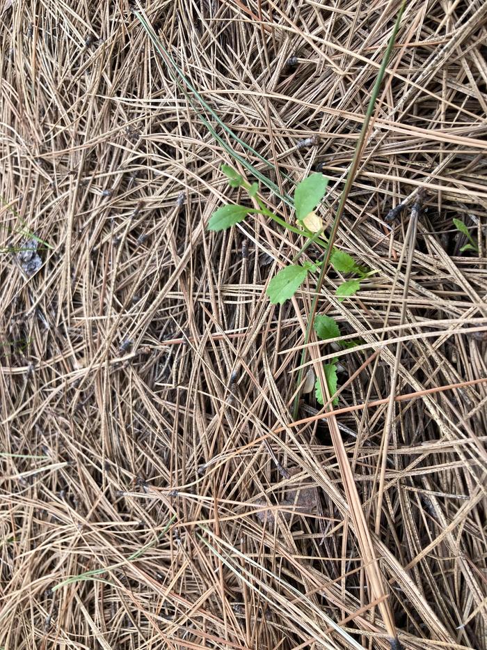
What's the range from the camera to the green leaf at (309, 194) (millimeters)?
About 245 millimeters.
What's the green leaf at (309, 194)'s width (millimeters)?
About 13 millimeters.
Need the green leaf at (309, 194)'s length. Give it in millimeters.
About 24 millimeters.
